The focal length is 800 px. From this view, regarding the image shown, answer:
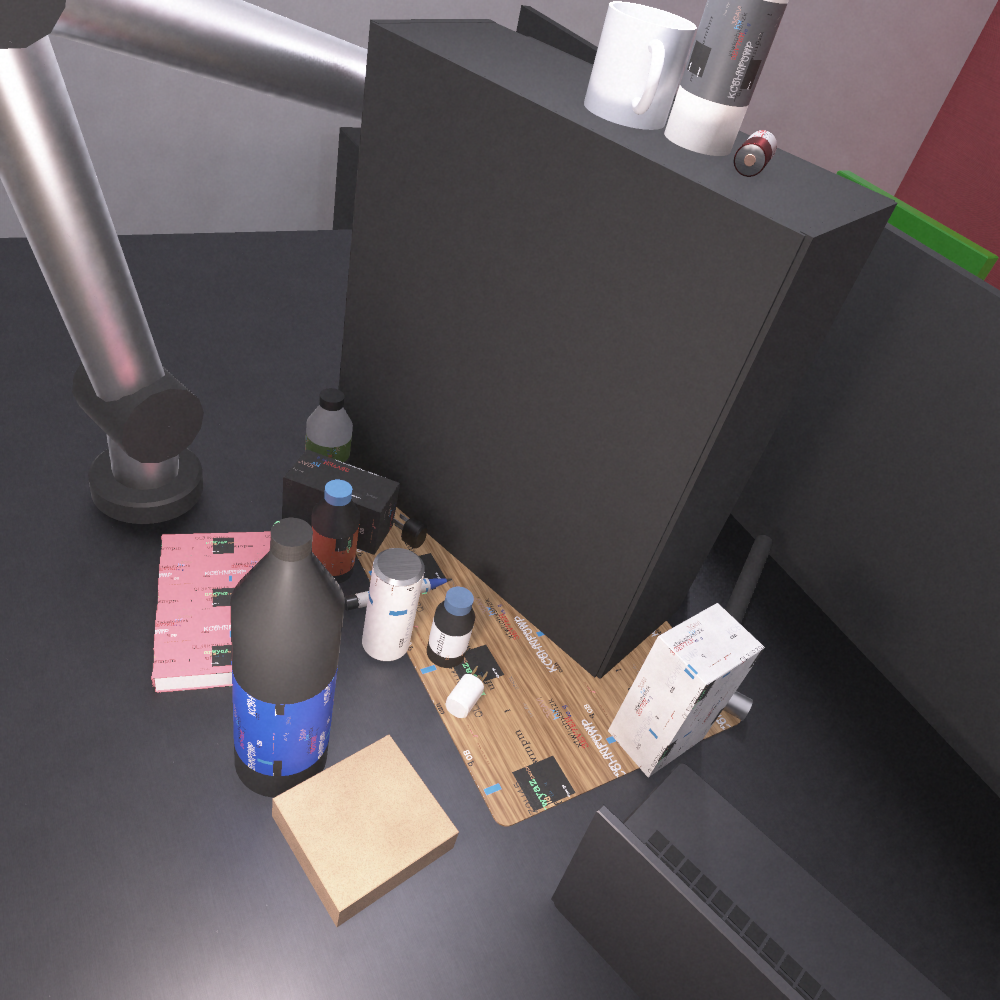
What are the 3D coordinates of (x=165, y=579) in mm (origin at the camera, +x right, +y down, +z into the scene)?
(-369, 88, 886)

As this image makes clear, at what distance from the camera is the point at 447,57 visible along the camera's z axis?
0.741 m

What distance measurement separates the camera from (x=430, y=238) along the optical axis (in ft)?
2.754

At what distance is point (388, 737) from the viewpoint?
78.9 centimetres

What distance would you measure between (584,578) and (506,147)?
1.449 ft

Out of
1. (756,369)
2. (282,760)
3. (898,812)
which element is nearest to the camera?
(756,369)

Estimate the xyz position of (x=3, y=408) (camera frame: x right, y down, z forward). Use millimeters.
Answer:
(-660, -122, 1069)

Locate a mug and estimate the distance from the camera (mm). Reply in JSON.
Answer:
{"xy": [638, 65], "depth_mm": 663}

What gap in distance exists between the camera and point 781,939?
743mm

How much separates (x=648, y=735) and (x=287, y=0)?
2.713 metres

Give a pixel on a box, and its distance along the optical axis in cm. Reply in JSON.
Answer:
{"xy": [363, 827], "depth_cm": 71.8}

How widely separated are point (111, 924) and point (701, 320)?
68.9 centimetres

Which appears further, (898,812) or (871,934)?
(898,812)

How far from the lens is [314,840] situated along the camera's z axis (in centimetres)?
70.1

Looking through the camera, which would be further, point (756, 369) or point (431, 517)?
point (431, 517)

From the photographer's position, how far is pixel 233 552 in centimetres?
93.4

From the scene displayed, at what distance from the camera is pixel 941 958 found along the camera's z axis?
30.45 inches

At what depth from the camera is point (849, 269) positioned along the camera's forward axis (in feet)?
2.293

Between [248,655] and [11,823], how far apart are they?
0.937 ft
